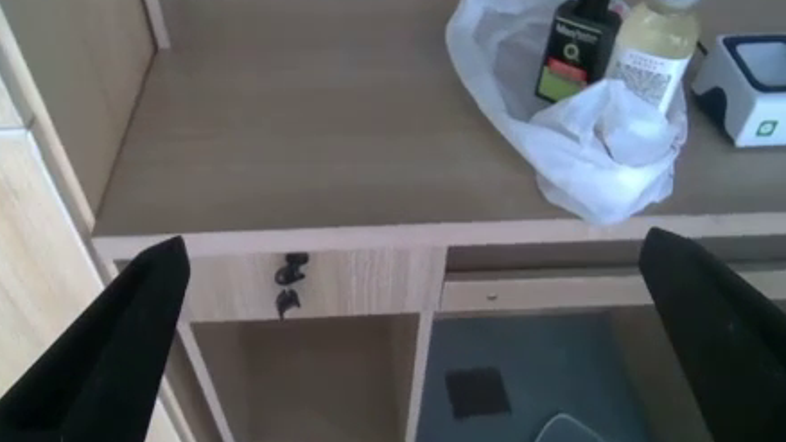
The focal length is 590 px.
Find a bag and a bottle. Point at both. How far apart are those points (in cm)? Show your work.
Bag: pixel (598, 142), depth ≈ 46.6 cm
Bottle: pixel (657, 36), depth ≈ 45.6 cm
Gap in the image plane ≈ 9.1 cm
Depth gap = 46.6 - 45.6 = 1.0 cm
Straight-line distance = √(gap in the image plane² + depth gap²) = √(9.1² + 1.0²) = 9.2 cm
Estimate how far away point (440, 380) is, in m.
1.082
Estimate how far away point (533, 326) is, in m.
1.152
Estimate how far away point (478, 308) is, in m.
0.609
